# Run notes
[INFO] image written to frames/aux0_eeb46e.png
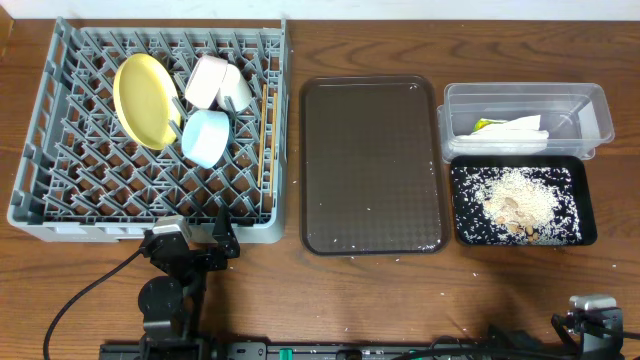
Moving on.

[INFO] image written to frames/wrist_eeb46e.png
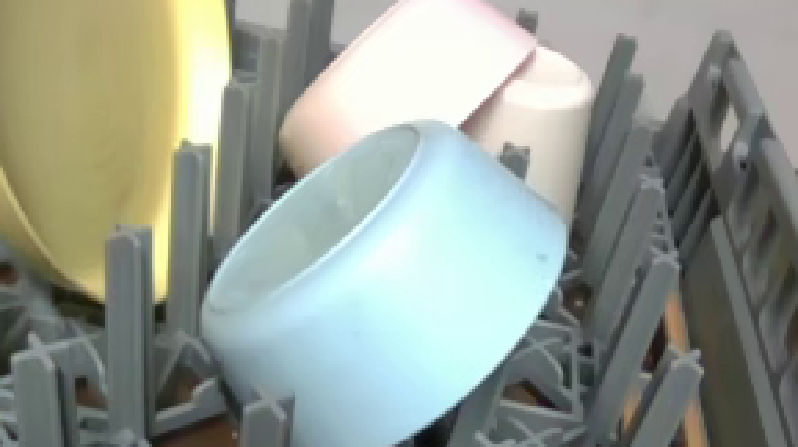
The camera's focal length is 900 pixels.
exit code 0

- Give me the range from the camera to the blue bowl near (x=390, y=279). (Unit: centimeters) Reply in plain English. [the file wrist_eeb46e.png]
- The z-distance from the camera to the blue bowl near (x=390, y=279) is 22 centimetres.
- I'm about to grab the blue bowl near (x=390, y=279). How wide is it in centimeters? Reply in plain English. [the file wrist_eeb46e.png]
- The span of the blue bowl near (x=390, y=279) from edge to edge is 10 centimetres.
